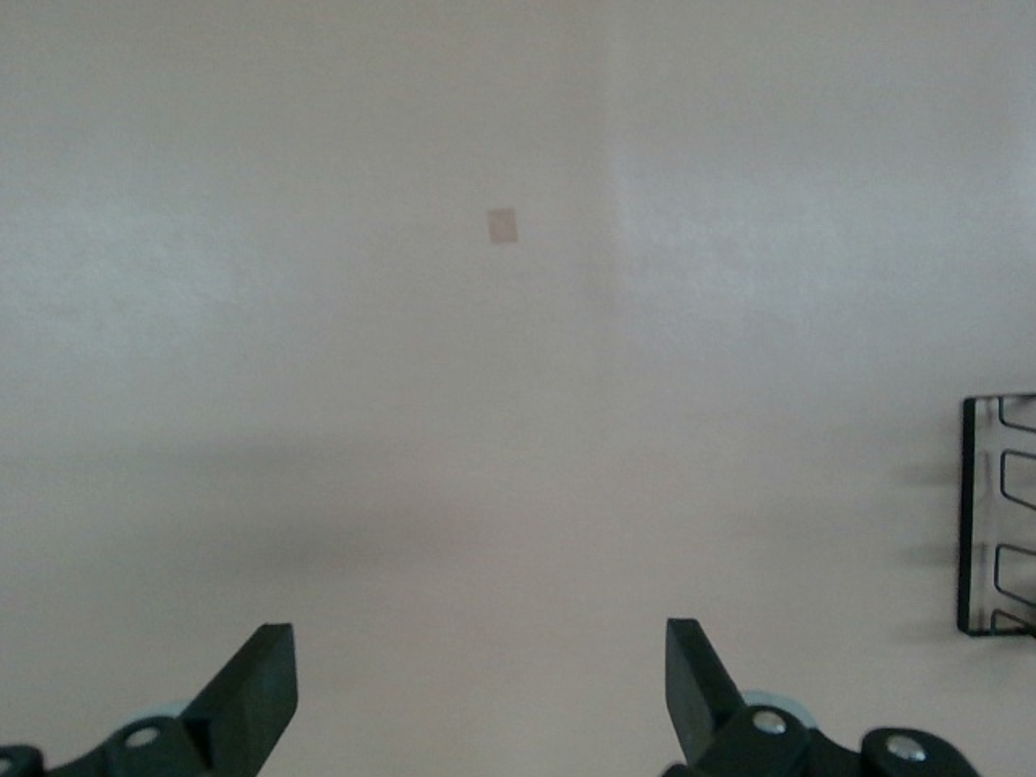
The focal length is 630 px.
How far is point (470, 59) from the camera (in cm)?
52.2
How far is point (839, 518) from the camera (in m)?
0.568
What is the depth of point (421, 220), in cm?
53.4
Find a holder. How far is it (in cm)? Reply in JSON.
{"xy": [996, 518], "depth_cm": 57.1}
